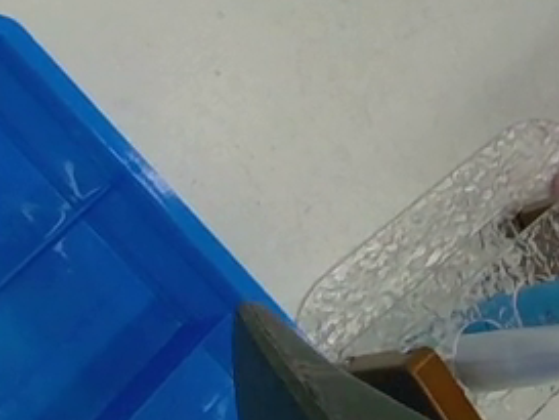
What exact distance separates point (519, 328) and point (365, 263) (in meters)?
0.112

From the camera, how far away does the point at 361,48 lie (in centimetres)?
54.1

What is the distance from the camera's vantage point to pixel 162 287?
0.409 m

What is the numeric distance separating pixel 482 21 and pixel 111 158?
1.128 feet

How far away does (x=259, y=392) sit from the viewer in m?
0.121

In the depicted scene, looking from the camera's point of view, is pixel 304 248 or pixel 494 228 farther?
pixel 494 228

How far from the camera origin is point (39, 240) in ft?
1.317

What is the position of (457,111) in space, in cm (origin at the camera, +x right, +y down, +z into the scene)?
(11.5, -6.5, 56.5)

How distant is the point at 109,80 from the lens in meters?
0.449

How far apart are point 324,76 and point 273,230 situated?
11.0cm

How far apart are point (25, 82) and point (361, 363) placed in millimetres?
228

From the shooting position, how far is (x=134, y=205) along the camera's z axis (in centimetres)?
36.6

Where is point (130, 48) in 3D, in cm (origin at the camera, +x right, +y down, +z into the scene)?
(-8.6, -9.4, 46.0)

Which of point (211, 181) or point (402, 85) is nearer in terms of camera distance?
point (211, 181)

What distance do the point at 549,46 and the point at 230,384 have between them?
14.05 inches

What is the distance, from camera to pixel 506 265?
1.507 ft

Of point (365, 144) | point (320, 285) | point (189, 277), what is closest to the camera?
point (189, 277)

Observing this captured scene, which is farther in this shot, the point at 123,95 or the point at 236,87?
the point at 236,87

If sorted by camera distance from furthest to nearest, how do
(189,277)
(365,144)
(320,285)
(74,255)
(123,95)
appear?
1. (365,144)
2. (320,285)
3. (123,95)
4. (74,255)
5. (189,277)

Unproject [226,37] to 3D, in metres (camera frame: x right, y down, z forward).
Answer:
(-0.033, -0.104, 0.494)

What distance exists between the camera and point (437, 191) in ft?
1.767

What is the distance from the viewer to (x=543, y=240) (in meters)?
0.477

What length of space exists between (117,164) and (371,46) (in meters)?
0.250
